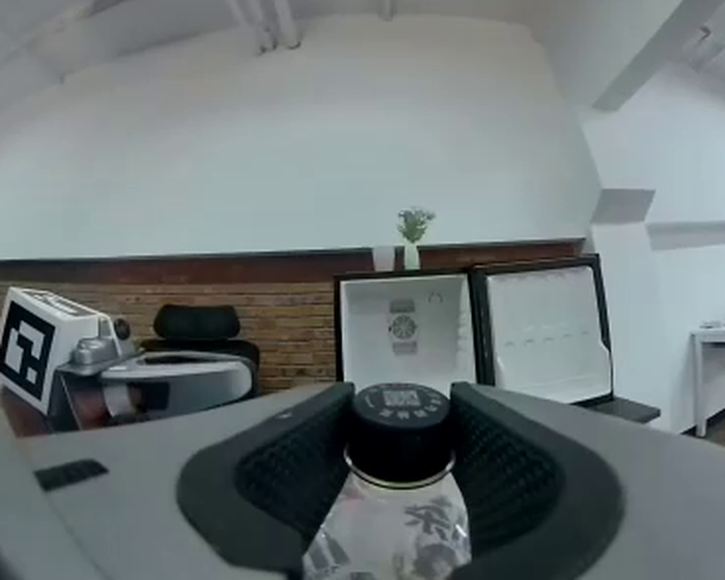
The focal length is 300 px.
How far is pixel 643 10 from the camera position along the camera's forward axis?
56.2 cm

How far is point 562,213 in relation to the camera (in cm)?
132.0

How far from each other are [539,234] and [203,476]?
1.609 metres

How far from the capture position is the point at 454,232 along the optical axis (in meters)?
1.368

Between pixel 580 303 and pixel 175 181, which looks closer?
pixel 580 303

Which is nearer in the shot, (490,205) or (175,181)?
(490,205)

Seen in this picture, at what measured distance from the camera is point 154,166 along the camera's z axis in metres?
1.529

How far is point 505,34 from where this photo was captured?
4.686 feet

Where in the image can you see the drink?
[386, 525]

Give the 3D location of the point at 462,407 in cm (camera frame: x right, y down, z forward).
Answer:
(3.3, 4.2, 9.7)

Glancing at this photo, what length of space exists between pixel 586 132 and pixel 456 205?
0.831 meters

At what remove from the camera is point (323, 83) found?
1.483 m

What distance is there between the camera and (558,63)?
1.273m

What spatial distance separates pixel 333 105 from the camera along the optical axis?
1466 millimetres

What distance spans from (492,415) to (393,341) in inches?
39.53

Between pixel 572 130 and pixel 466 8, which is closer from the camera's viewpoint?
pixel 572 130

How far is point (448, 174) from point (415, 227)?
53.7cm

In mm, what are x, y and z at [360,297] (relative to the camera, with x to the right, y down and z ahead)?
(-8, 29, 1093)
